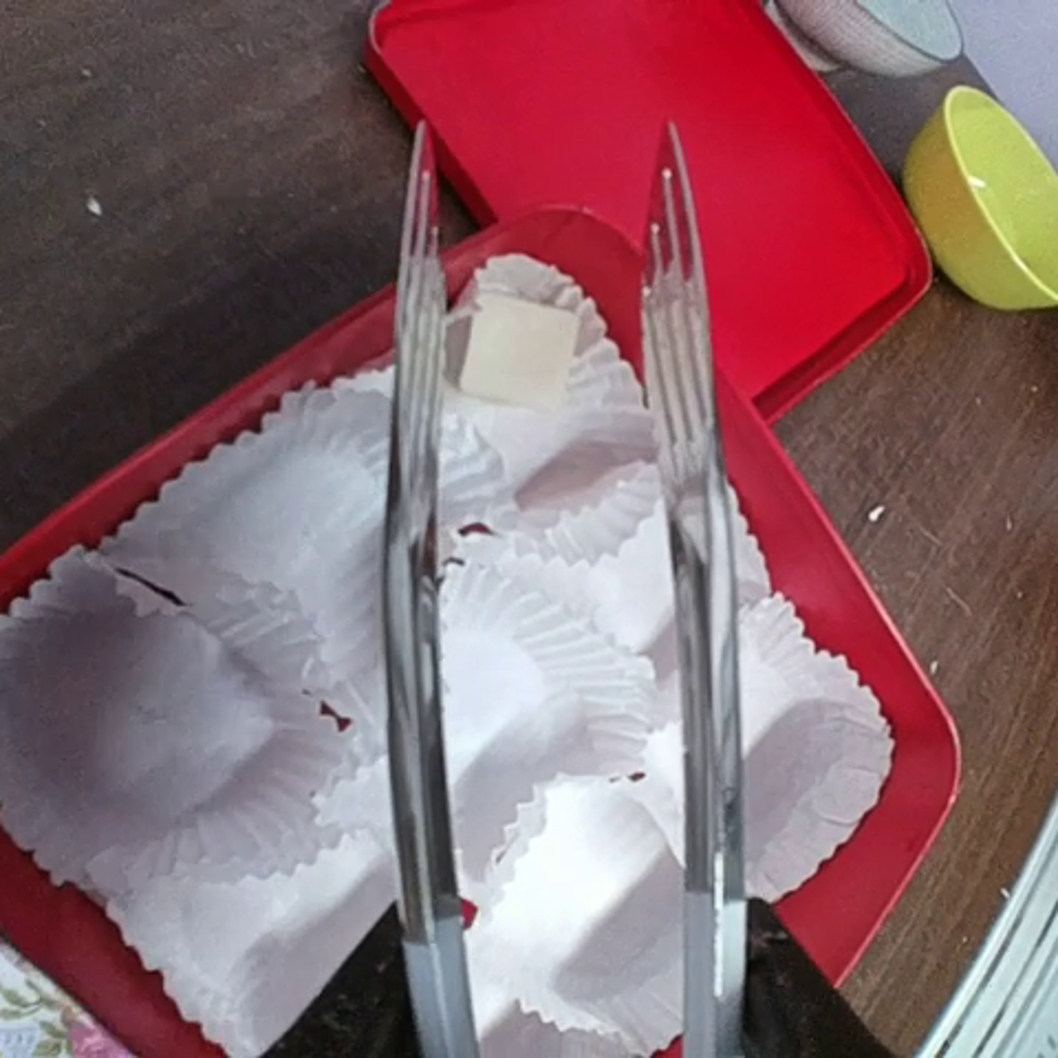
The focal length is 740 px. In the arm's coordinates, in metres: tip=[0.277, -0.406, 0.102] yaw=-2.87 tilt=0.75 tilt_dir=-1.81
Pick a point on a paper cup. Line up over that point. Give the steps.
Paper cup: pixel (137, 748)
Going straight down, the gripper lands at: (577, 935)
Offset right in the image: about -0.070 m
Offset up in the image: about 0.018 m
Image right, in the arm's axes = (cos(yaw), sin(yaw)) = (cos(-2.87), sin(-2.87)) = (-0.963, -0.268)
Image up, in the arm's axes = (-sin(yaw), cos(yaw)) = (0.268, -0.963)
Move = offset right * image right + offset up * image up = -0.070 * (-0.963, -0.268) + 0.018 * (0.268, -0.963) = (0.072, 0.001) m
Target = tip + move = (0.277, -0.406) + (0.072, 0.001) = (0.349, -0.405) m
Distance to move = sqrt(0.072^2 + 0.001^2) = 0.072 m
Lined up before the move (within 0.02 m)? 0.072 >= 0.02, so no
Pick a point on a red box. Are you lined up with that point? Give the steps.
Red box: pixel (54, 924)
Going straight down, the gripper lands at: (577, 935)
Offset right in the image: about -0.083 m
Offset up in the image: about -0.014 m
Image right, in the arm's axes = (cos(yaw), sin(yaw)) = (cos(-2.87), sin(-2.87)) = (-0.963, -0.268)
Image up, in the arm's axes = (-sin(yaw), cos(yaw)) = (0.268, -0.963)
Move = offset right * image right + offset up * image up = -0.083 * (-0.963, -0.268) + (-0.014) * (0.268, -0.963) = (0.076, 0.036) m
Target = tip + move = (0.277, -0.406) + (0.076, 0.036) = (0.353, -0.370) m
Distance to move = sqrt(0.076^2 + 0.036^2) = 0.084 m
Lined up (within 0.02 m)? 0.084 >= 0.02, so no
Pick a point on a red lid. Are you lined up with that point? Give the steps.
Red lid: pixel (547, 98)
Going straight down, the gripper lands at: (577, 935)
Offset right in the image: about 0.025 m (as if seen from straight overhead; perspective puts the point's pixel left of the landing spot)
Offset up in the image: about 0.231 m
Image right, in the arm's axes = (cos(yaw), sin(yaw)) = (cos(-2.87), sin(-2.87)) = (-0.963, -0.268)
Image up, in the arm's axes = (-sin(yaw), cos(yaw)) = (0.268, -0.963)
Move = offset right * image right + offset up * image up = 0.025 * (-0.963, -0.268) + 0.231 * (0.268, -0.963) = (0.038, -0.229) m
Target = tip + move = (0.277, -0.406) + (0.038, -0.229) = (0.315, -0.635) m
Distance to move = sqrt(0.038^2 + (-0.229)^2) = 0.232 m
Lined up (within 0.02 m)? 0.232 >= 0.02, so no
